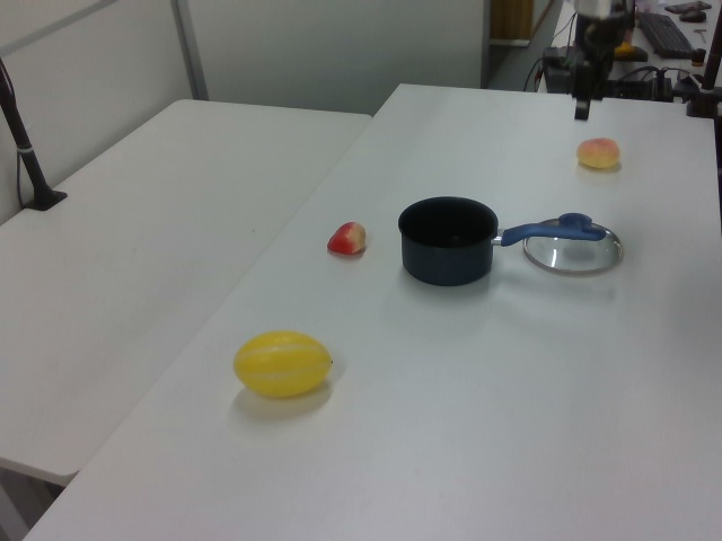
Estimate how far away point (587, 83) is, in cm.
108.9
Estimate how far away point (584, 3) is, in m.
1.056
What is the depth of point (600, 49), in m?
1.084
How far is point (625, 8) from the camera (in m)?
1.046
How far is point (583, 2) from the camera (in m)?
1.057
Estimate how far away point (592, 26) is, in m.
1.073
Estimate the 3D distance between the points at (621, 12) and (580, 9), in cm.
6.0
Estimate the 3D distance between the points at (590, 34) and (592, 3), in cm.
4.9
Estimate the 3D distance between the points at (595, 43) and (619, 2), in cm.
6.8
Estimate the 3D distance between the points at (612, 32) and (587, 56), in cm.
5.1
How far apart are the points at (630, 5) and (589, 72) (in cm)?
11.2
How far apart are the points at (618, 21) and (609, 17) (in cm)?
1.6
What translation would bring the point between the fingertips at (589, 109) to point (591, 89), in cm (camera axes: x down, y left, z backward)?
-1.7, 1.9, 7.0
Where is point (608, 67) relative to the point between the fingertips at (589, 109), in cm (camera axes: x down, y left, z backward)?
-6.4, -2.1, 3.4
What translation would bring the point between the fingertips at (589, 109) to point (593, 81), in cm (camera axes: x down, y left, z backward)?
-2.9, 1.6, 7.0
